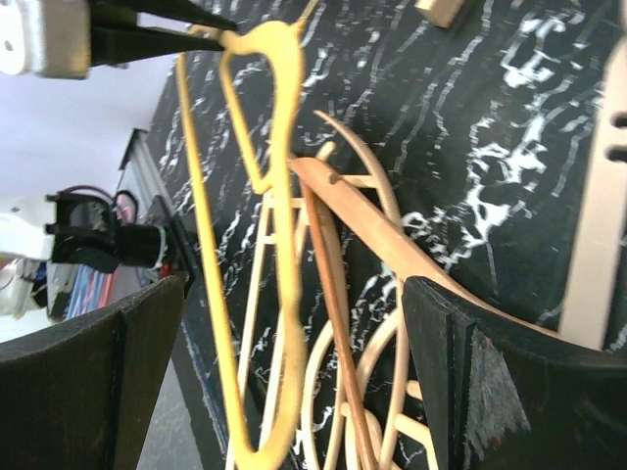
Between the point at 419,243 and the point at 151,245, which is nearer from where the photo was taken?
the point at 419,243

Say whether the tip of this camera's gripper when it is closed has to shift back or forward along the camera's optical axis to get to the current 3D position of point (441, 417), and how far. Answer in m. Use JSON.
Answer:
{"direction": "back", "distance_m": 0.038}

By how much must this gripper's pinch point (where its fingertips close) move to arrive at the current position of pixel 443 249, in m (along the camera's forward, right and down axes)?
(0.094, 0.090, -0.010)

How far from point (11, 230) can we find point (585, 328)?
1.654 ft

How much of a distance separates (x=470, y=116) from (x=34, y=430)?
0.255 m

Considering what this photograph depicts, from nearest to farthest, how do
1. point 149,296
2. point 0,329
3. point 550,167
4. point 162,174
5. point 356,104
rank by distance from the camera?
point 149,296 → point 550,167 → point 356,104 → point 162,174 → point 0,329

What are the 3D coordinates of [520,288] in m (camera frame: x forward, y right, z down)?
(0.207, 0.112, 0.027)

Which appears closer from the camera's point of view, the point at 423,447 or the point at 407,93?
the point at 423,447

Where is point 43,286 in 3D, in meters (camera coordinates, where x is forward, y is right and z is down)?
(1.281, -0.910, 0.161)

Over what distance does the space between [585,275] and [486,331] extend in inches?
4.25

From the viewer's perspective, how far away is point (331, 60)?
348mm

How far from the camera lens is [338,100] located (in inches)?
13.14

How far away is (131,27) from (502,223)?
0.266 m

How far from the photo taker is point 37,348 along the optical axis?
0.075 meters

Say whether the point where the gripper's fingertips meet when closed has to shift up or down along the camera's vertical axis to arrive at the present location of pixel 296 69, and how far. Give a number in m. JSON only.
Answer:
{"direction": "up", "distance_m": 0.111}

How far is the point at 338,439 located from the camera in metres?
0.276

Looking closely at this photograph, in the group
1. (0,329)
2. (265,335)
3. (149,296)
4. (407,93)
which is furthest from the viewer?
(0,329)

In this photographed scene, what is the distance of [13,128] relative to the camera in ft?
2.112

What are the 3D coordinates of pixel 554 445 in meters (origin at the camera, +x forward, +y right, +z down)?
(0.065, 0.041, 0.035)

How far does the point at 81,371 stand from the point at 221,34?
0.301 m

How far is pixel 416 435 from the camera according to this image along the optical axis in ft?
0.740

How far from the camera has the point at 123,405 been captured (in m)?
0.099

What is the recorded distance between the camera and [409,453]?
0.780 feet

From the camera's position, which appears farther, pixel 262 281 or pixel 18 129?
pixel 18 129

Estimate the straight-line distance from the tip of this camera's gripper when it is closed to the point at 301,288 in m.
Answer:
0.193

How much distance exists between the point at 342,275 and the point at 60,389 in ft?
0.759

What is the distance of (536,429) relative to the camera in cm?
6.7
